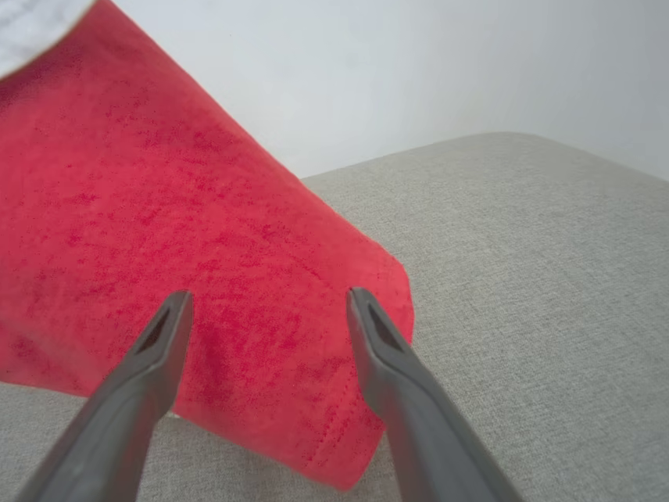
1. Tell me how far into the scene pixel (x=379, y=396) sits, measured from the camera. Answer in a sentence.
The distance between the lens and pixel (x=379, y=396) is 8.3 cm.
2. Can you tell how far pixel (x=447, y=23) is from the camera? Answer in a sentence.
The picture puts pixel (x=447, y=23) at a depth of 57.1 cm.
3. From where this photo was taken, how far away is pixel (x=477, y=80)? Answer in a sentence.
Pixel (x=477, y=80) sits 61.1 cm from the camera.
4. depth from camera for pixel (x=301, y=93)
Answer in a sentence.
Pixel (x=301, y=93) appears at a camera distance of 57.1 cm.
